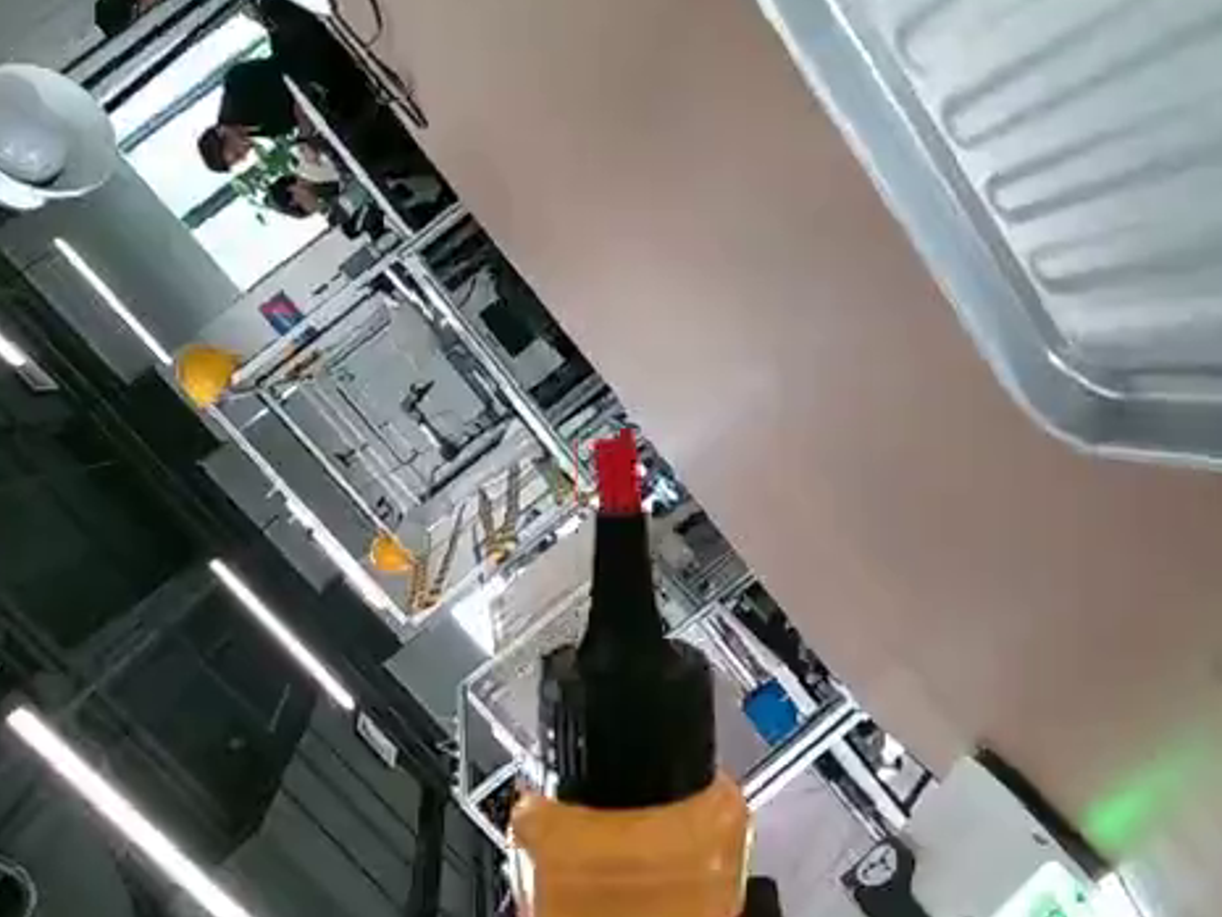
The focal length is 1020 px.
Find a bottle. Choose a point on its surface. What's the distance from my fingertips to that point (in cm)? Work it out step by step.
Where the fingertips would meet: pixel (652, 915), depth ≈ 15.6 cm
Bottle: pixel (632, 857), depth ≈ 11.4 cm
Ahead = object depth - fingertip depth = 11.4 - 15.6 = -4.2 cm
Right of the fingertips ≈ 0.0 cm
Down from the fingertips ≈ -2.1 cm
Distance = √(ahead² + right² + down²) = √((-4.2)² + 0.0² + (-2.1)²) = 4.7 cm
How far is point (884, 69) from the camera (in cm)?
24.5
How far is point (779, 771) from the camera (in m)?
1.44
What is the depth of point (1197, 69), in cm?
16.6
